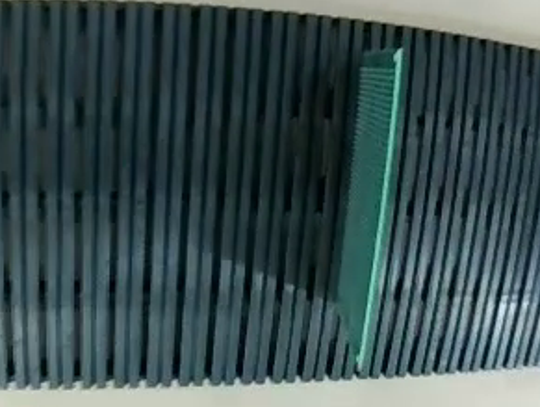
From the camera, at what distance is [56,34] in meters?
0.262

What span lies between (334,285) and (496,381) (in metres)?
0.148

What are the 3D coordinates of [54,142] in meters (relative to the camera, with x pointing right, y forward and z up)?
(-0.090, 0.271, 0.027)

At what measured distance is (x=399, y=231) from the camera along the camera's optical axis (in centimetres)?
32.5

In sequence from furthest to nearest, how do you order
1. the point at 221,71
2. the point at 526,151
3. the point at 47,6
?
the point at 526,151
the point at 221,71
the point at 47,6

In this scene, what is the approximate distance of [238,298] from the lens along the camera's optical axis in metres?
0.311

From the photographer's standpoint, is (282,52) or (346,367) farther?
(346,367)

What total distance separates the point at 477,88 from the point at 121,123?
0.573 feet

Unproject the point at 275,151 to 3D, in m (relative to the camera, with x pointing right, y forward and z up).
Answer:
(0.003, 0.300, 0.023)

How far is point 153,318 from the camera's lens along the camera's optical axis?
0.985 feet

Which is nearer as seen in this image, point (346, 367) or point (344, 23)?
point (344, 23)

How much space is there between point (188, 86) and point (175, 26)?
0.086 ft

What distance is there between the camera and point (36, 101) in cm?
26.6

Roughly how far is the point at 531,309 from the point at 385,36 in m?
0.176

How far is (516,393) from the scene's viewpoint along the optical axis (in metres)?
0.401

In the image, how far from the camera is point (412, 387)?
14.72 inches

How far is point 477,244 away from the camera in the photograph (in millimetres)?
340
